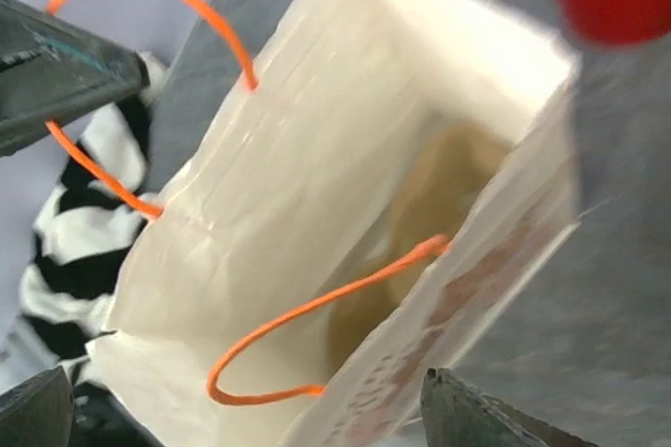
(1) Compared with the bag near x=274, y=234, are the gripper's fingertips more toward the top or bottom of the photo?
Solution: bottom
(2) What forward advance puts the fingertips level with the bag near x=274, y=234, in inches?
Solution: 6.7 in
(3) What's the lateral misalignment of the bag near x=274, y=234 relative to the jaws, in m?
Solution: 0.014 m right
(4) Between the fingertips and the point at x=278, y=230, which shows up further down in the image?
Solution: the fingertips
